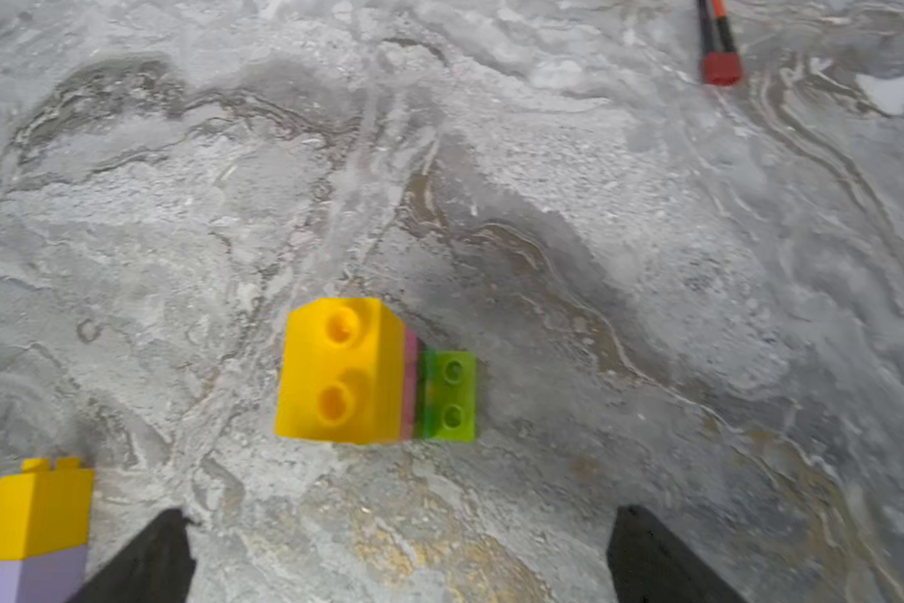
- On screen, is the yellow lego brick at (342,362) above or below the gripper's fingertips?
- above
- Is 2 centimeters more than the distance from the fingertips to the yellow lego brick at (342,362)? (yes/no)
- no
